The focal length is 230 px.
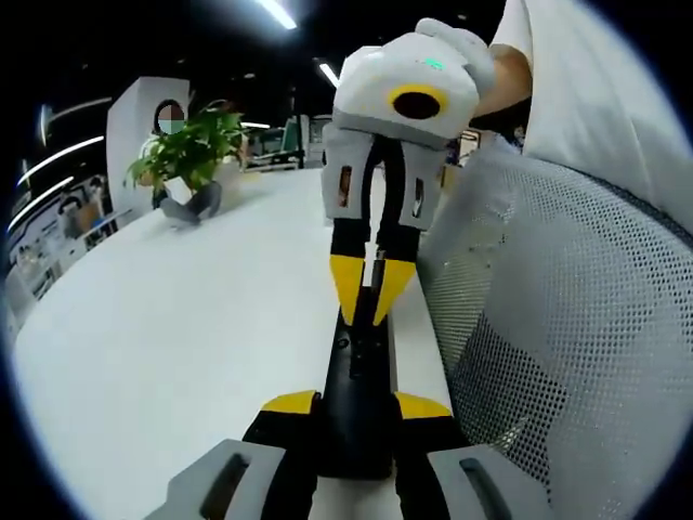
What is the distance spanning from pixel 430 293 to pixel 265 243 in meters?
0.24

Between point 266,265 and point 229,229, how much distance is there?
202 mm

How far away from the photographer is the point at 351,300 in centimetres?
15.0

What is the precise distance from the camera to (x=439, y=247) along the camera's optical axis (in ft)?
0.79

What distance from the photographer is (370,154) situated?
0.434 ft

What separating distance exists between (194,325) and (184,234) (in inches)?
13.21

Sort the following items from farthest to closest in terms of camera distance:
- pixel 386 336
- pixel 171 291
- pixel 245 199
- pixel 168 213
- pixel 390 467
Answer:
1. pixel 245 199
2. pixel 168 213
3. pixel 171 291
4. pixel 386 336
5. pixel 390 467

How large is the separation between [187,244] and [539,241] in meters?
0.49

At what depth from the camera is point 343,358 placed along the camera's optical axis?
0.435 feet

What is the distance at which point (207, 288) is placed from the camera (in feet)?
0.72

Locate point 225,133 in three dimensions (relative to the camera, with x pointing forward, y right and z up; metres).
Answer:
(0.431, -0.344, 0.375)

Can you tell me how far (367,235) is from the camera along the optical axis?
14.4 cm

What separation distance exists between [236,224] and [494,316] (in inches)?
17.64

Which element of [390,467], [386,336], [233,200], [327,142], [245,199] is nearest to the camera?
[390,467]

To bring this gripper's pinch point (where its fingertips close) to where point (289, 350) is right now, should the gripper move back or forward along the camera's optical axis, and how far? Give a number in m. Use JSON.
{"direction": "forward", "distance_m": 0.032}

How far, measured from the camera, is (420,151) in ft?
0.43

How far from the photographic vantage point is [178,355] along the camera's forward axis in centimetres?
13.8

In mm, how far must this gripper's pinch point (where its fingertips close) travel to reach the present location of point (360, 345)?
23

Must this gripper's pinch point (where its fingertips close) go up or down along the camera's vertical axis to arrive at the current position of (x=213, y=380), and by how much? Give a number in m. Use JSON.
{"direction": "down", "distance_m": 0.021}

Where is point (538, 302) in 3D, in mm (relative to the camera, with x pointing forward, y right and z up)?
(114, 117, -16)

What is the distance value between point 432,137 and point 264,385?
190mm

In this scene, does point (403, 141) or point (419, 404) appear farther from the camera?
point (403, 141)

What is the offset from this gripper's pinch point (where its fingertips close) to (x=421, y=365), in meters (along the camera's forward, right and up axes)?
(0.020, 0.046, -0.009)

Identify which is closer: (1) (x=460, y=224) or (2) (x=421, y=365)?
(2) (x=421, y=365)

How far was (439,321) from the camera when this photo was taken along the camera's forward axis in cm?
19.7

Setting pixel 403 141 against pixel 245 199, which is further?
pixel 245 199

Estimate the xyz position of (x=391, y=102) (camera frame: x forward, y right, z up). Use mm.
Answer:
(90, 17, 89)
